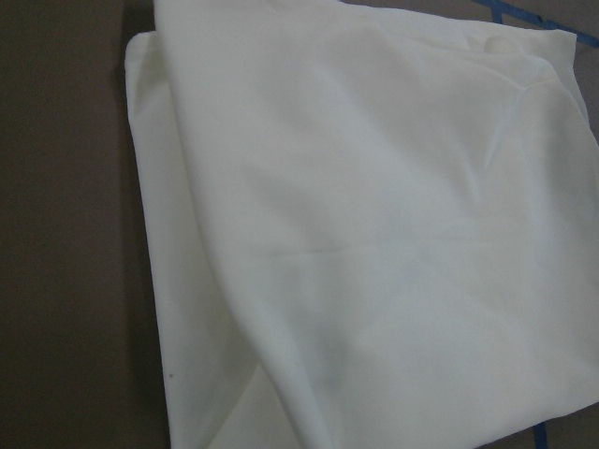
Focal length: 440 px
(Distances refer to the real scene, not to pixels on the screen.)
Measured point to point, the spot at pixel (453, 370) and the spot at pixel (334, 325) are 7.5 cm apart.
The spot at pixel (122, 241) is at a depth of 18.8 cm.
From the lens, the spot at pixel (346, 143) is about 22.6 cm away.
